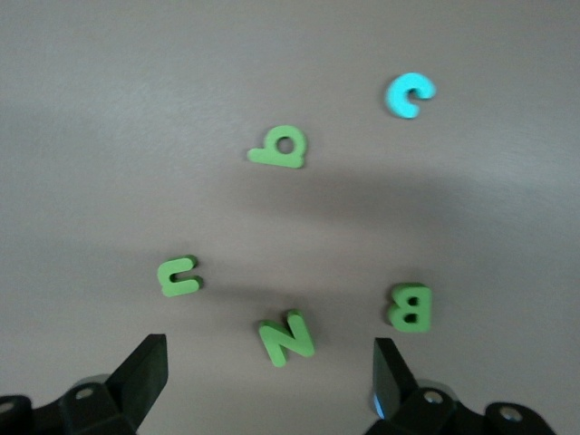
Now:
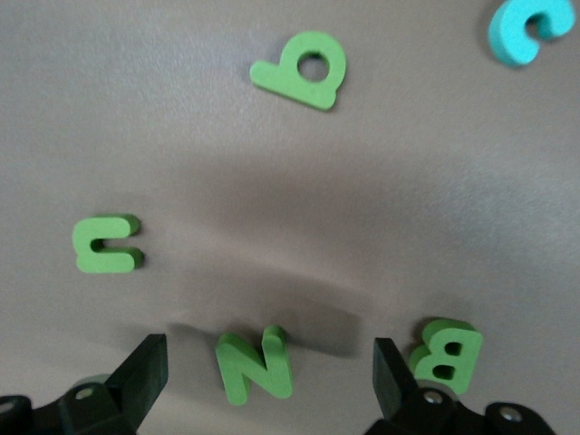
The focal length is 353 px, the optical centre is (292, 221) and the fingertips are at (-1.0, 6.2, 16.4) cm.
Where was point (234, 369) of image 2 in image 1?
[273, 342]
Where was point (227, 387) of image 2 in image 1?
[270, 355]
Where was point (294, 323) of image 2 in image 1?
[306, 303]
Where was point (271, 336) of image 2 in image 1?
[293, 316]
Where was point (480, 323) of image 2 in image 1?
[427, 281]
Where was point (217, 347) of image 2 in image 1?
[260, 329]
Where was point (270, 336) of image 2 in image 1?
[293, 316]
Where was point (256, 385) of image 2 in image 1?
[290, 350]
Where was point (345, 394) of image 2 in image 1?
[351, 347]
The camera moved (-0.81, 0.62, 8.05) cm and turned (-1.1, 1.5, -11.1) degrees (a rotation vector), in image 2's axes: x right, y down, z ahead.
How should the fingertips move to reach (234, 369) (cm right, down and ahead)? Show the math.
Same point in image 1: (273, 342)
Lens distortion: small
Corrected for the turn = (273, 342) rotated by (1.1, -1.5, 11.1) degrees = (242, 328)
Disparity in y = 328 − 369 = -41 px
Pixels from centre = 328 − 221 = 107 px
Depth = (focal length × move down − pixels from centre × move ahead) / disparity = (353 × 0.62 − 107 × 8.05) / (-41) = (218.86 − 861.35) / (-41) = -642.49 / (-41) = 15.7 cm
Right of the camera = (x − centre x) × depth / focal length = (234 − 292) × 15.7 / 353 = -2.6 cm
Down from the camera = (y − centre y) × depth / focal length = (369 − 221) × 15.7 / 353 = 6.6 cm
From the fingertips = (right, down, depth) − fingertips = (-2.6, 6.6, 15.7) − (-1.0, 6.2, 16.4) = (-1.6, 0.4, -0.7) cm
Between the fingers? yes
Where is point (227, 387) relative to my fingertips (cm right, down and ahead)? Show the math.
Same point in image 1: (270, 355)
Lens distortion: small
Corrected for the turn = (270, 355) rotated by (1.1, -1.5, 11.1) degrees = (236, 340)
Disparity in y = 340 − 387 = -47 px
Pixels from centre = 340 − 221 = 119 px
Depth = (focal length × move down − pixels from centre × move ahead) / disparity = (353 × 0.62 − 119 × 8.05) / (-47) = (218.86 − 957.95) / (-47) = -739.09 / (-47) = 15.7 cm
Right of the camera ≈ -3.0 cm
Down from the camera ≈ 7.5 cm
From the fingertips = (right, down, depth) − fingertips = (-3.0, 7.5, 15.7) − (-1.0, 6.2, 16.4) = (-2.0, 1.3, -0.7) cm
Between the fingers? maybe
